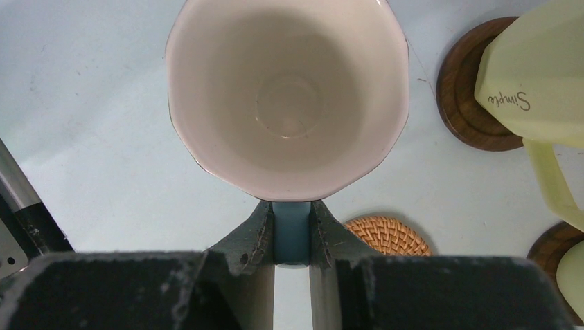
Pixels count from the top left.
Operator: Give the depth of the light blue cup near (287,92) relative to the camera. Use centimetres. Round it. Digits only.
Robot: 14
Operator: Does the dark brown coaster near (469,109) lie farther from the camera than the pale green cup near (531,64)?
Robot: yes
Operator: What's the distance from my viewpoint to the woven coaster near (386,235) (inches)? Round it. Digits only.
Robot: 9
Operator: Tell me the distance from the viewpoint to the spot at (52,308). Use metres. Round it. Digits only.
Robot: 0.03
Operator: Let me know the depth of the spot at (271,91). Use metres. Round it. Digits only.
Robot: 0.14
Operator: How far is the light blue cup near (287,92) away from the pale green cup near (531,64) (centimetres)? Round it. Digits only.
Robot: 11
